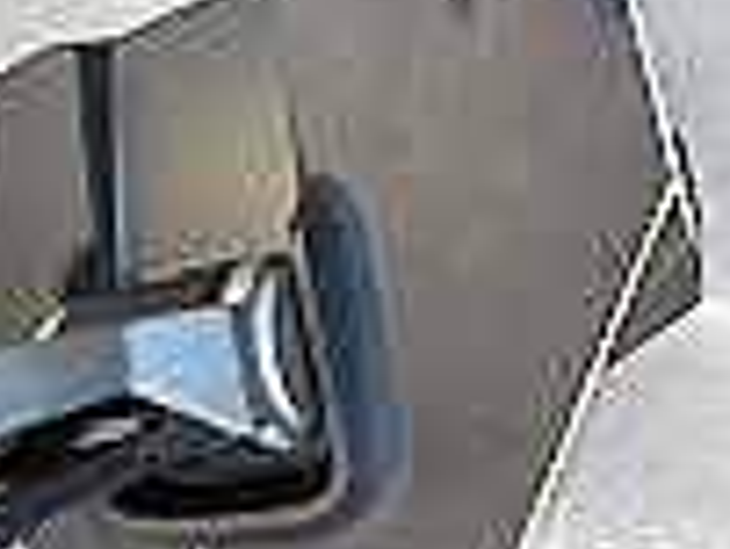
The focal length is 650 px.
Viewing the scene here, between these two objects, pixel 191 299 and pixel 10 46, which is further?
pixel 10 46

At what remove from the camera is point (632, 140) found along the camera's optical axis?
392 mm

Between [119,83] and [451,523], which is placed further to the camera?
[119,83]

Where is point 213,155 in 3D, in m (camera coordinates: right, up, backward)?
(-0.127, 0.100, -0.539)

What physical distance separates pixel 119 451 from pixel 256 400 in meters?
0.084

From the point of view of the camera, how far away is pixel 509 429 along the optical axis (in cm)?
39.5

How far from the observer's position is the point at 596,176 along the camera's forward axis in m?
0.396

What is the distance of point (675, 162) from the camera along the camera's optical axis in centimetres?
38.4

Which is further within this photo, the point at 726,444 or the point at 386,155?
the point at 726,444

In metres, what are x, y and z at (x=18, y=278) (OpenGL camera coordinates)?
(-0.306, -0.003, -0.557)

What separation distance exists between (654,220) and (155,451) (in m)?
0.300

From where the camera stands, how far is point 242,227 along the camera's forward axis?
0.517 meters

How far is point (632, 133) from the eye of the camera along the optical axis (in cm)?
39.2

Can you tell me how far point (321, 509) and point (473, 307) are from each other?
157 mm

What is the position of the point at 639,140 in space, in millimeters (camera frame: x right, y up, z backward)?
(158, 78, -390)

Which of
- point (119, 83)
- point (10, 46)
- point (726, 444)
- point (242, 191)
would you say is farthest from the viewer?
point (10, 46)

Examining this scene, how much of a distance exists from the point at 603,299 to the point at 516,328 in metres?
0.051

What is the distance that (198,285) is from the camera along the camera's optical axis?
39.7 centimetres

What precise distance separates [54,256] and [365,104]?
11.75 inches

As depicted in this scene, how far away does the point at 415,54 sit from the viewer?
442mm

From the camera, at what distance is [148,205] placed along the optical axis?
554 millimetres

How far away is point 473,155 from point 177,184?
262 mm

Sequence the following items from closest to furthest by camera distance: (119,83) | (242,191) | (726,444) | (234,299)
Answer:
(234,299)
(242,191)
(119,83)
(726,444)
